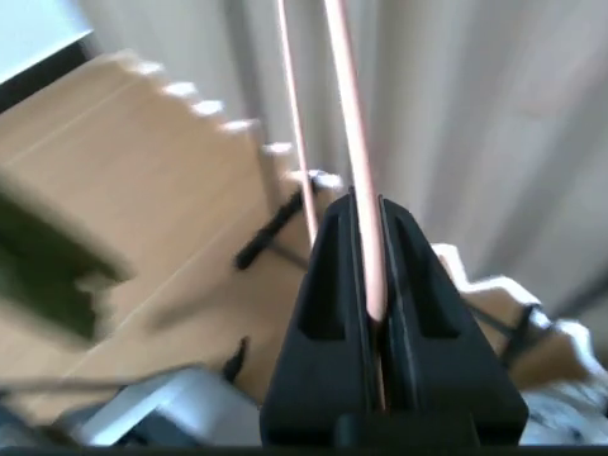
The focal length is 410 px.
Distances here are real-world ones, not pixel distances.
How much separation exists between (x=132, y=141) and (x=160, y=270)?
52.1 centimetres

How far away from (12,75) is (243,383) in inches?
61.92

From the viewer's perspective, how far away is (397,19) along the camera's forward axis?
725mm

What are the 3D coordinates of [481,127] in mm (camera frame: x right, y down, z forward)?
(351, -198, 785)

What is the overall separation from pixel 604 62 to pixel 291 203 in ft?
2.875

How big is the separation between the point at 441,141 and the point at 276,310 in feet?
2.028

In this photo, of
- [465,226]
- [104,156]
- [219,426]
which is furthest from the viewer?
[104,156]

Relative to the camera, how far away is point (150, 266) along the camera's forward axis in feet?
4.114

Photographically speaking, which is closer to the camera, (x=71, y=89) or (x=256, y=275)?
(x=256, y=275)

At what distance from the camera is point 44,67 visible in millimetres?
1710

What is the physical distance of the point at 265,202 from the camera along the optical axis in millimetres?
1305

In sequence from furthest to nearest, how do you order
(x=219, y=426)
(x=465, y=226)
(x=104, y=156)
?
(x=104, y=156) > (x=465, y=226) > (x=219, y=426)

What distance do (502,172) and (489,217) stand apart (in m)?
0.177

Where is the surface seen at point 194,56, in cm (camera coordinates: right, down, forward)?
(-32.1, -50.7, 124.4)

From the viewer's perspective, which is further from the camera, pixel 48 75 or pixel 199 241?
pixel 48 75

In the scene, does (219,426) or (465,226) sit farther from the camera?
(465,226)

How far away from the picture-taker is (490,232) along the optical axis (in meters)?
1.037

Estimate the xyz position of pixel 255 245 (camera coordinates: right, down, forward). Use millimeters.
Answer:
(-140, 51, 1234)

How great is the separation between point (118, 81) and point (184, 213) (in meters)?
0.680

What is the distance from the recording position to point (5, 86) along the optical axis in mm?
1690

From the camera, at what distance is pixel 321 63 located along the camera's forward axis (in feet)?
2.971

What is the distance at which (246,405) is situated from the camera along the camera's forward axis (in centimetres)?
78.0

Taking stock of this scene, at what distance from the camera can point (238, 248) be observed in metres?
1.244
